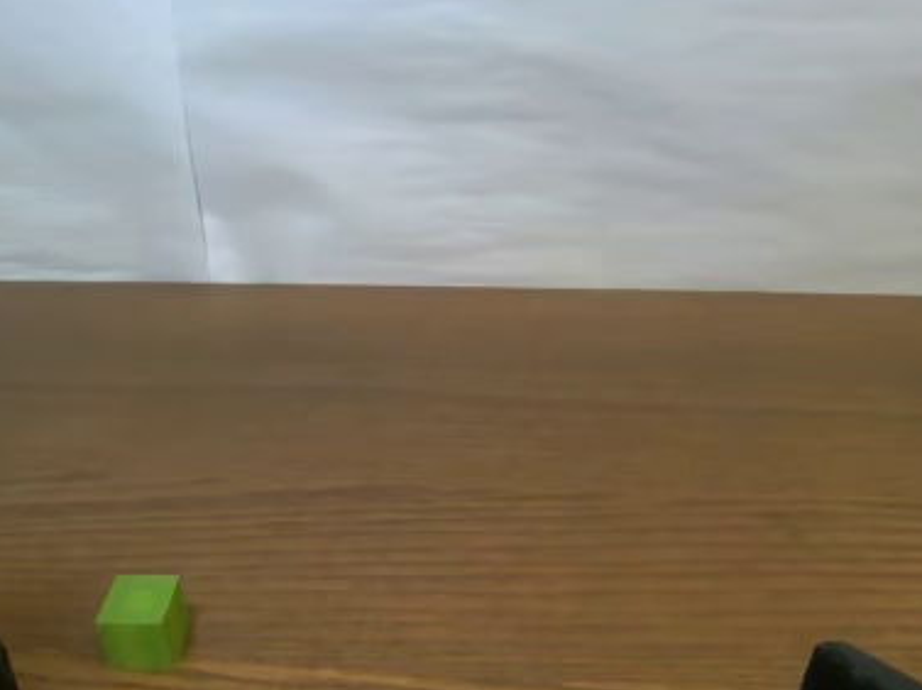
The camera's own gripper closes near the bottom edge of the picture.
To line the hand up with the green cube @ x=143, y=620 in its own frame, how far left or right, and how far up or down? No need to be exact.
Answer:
It's 10 centimetres to the left and 13 centimetres down.
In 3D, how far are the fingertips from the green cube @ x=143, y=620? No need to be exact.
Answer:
23 centimetres, roughly.
